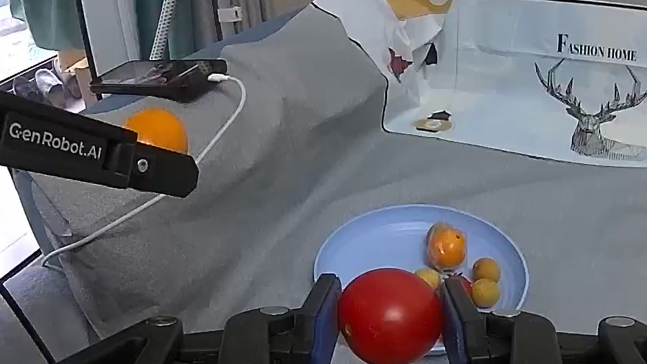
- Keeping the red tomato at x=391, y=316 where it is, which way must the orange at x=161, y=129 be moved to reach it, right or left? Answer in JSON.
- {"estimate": "right"}
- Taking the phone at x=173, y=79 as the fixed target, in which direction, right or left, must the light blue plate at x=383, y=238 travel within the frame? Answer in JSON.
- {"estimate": "left"}
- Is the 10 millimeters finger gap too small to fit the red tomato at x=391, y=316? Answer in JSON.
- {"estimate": true}
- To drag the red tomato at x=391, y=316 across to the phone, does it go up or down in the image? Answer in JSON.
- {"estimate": "up"}
